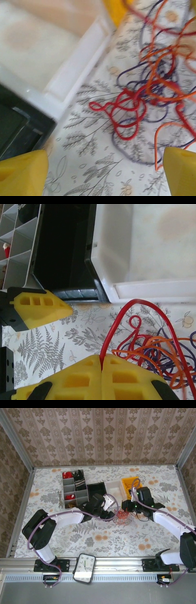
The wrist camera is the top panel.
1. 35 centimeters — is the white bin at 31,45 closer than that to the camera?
yes
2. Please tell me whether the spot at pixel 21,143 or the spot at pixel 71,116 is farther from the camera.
the spot at pixel 71,116
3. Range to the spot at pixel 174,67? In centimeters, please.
20.1 centimeters
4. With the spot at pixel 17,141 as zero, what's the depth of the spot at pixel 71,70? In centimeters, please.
2.4 centimeters
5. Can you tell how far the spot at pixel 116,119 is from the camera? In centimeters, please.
17.6 centimeters
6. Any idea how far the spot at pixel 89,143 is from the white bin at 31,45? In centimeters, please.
14.2 centimeters
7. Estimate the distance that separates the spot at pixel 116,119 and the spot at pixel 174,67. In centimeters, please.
10.3 centimeters
